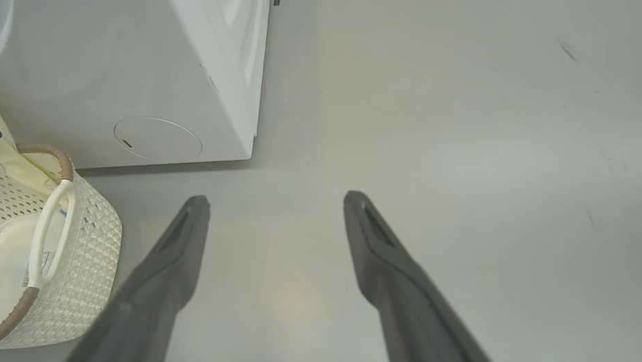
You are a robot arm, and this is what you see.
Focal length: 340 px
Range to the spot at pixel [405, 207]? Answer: approx. 43.8 cm
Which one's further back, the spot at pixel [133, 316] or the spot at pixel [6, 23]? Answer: the spot at pixel [6, 23]
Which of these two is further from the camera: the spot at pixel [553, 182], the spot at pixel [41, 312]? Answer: the spot at pixel [553, 182]
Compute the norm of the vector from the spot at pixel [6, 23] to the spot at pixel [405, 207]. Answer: approx. 44.9 cm
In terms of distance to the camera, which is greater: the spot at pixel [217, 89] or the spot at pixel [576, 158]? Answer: the spot at pixel [576, 158]
